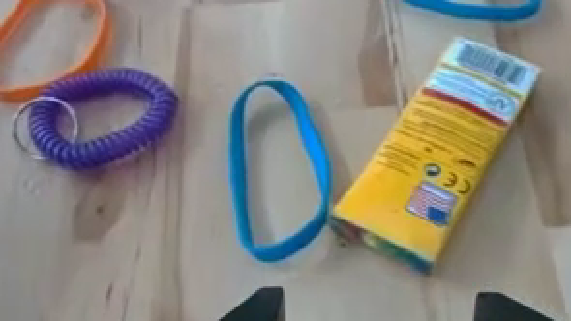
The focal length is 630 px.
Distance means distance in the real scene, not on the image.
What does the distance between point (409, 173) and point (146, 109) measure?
0.352ft

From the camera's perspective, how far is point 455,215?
0.197m

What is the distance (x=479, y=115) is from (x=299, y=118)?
66 mm

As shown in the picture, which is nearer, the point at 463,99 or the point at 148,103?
the point at 463,99

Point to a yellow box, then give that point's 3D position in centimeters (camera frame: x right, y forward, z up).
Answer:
[436,151], at (5.2, 21.2, 0.3)

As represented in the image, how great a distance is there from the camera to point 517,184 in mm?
217

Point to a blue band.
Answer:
[277,167]

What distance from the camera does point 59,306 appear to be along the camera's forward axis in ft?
0.675

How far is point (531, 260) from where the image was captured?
200 millimetres

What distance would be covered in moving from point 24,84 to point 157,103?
0.208 ft

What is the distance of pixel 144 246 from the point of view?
0.216 meters

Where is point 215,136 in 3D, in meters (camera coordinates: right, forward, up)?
(-0.026, 0.241, 0.009)

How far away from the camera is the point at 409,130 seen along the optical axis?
8.60 inches

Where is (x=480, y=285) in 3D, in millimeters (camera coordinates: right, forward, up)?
(63, 196, -40)

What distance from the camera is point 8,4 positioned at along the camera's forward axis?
0.971 ft

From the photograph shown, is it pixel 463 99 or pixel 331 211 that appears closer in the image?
pixel 331 211

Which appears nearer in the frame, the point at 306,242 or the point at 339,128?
the point at 306,242

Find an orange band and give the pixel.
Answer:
(47, 33)

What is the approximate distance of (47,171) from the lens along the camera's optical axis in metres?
0.239

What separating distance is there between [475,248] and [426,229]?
22 mm
